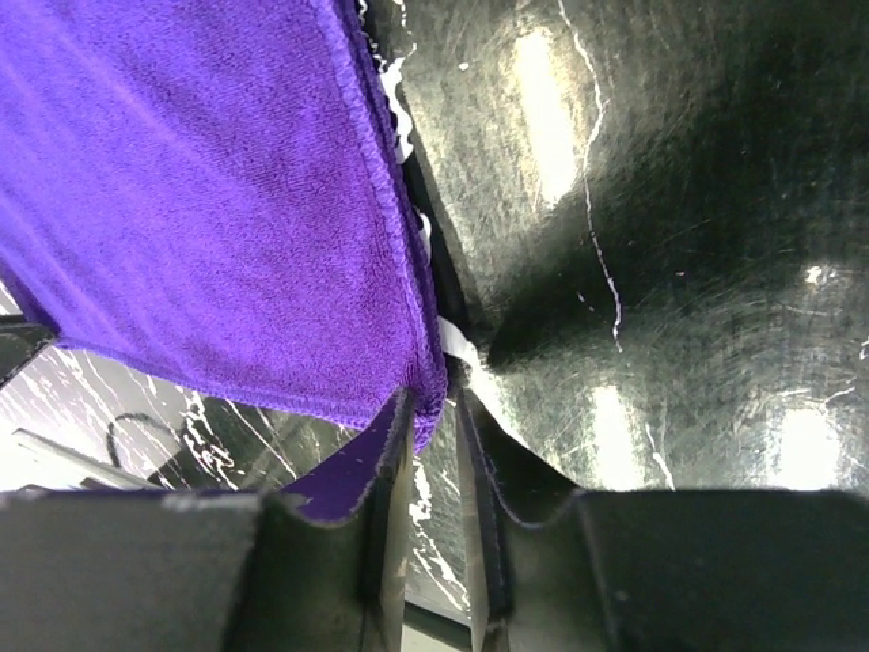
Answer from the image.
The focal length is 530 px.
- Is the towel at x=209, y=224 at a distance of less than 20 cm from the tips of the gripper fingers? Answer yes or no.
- yes
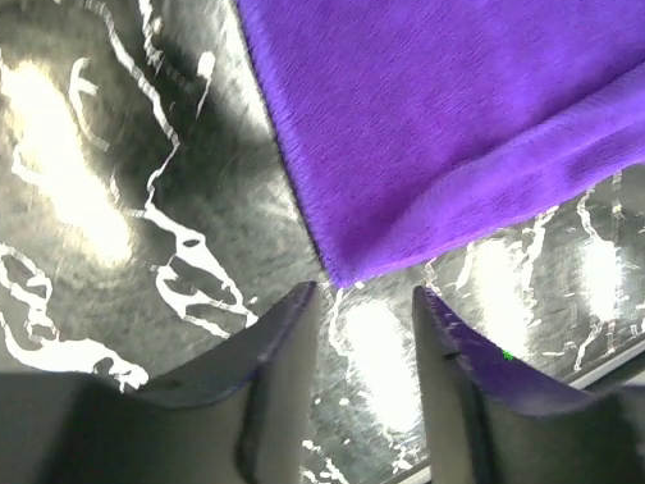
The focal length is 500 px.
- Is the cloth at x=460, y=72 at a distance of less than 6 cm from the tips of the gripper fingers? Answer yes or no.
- no
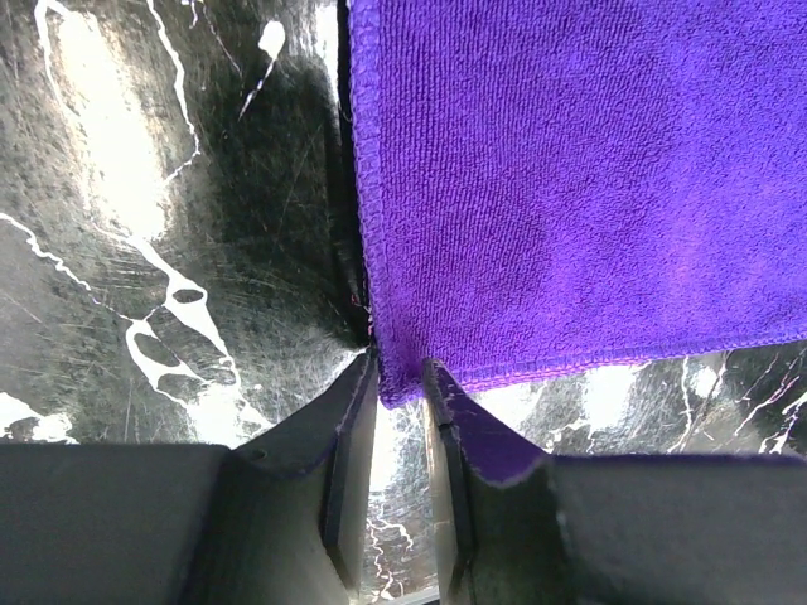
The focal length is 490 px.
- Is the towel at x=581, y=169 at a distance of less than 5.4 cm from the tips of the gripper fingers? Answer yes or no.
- no
